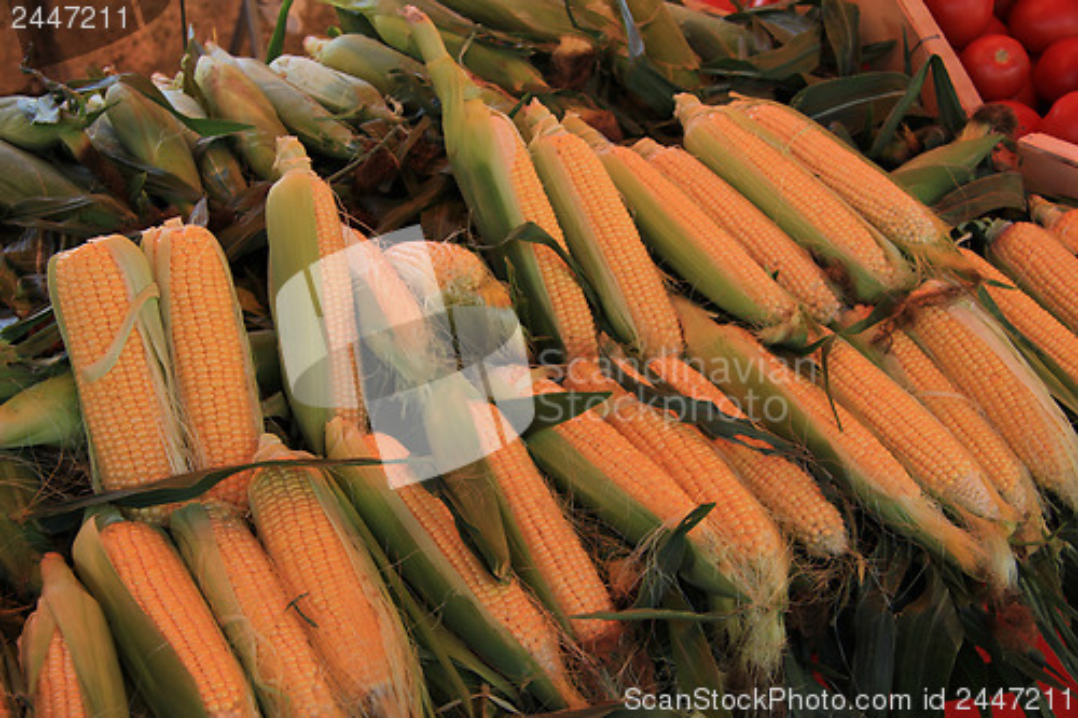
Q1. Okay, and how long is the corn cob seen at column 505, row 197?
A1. 0.260 metres.

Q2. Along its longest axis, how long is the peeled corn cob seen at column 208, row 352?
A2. 0.171 metres.

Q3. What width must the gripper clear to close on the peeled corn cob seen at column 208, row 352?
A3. 0.045 metres.

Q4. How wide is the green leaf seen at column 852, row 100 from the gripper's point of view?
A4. 0.051 metres.

